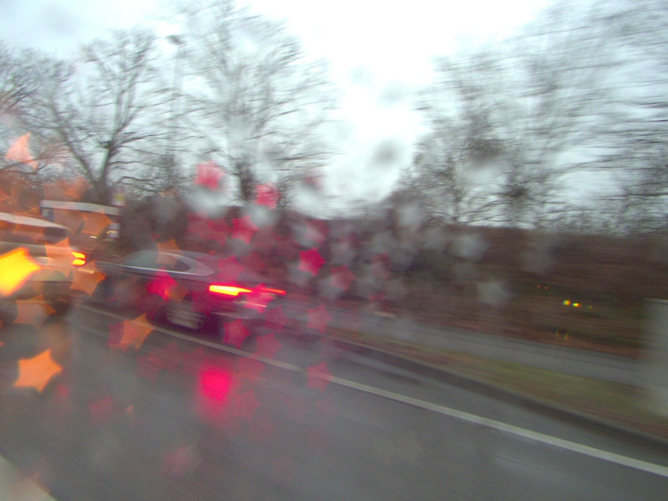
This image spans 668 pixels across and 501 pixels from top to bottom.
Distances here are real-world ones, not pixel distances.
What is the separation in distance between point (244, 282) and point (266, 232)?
1205 centimetres

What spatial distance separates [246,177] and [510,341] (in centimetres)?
1163

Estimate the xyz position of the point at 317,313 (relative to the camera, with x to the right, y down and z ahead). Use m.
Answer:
(-0.42, 1.59, 10.66)

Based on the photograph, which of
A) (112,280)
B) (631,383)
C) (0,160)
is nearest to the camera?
(112,280)

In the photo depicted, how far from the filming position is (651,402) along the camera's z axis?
5963 millimetres

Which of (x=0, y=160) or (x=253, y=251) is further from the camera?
(x=0, y=160)

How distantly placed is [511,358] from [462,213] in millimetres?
28058

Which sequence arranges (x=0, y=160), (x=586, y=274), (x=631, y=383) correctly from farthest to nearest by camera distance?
1. (x=0, y=160)
2. (x=586, y=274)
3. (x=631, y=383)

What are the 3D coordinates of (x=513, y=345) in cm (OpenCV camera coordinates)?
(384, 197, 902)

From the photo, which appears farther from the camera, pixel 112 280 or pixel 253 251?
pixel 253 251

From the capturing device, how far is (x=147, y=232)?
786 inches

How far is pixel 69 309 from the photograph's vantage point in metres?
5.88

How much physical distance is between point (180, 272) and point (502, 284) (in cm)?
913

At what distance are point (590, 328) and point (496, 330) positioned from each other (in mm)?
2066

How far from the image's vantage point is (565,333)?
403 inches

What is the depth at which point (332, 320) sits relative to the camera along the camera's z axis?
388 inches

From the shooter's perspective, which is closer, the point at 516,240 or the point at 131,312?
the point at 131,312

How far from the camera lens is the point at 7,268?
528 cm

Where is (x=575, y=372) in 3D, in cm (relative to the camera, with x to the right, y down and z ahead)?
(416, 203, 732)

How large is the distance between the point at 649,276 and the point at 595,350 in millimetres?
5003

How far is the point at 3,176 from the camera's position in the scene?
83.0 ft

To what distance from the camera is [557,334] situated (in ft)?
33.4

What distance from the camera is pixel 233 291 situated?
7187mm
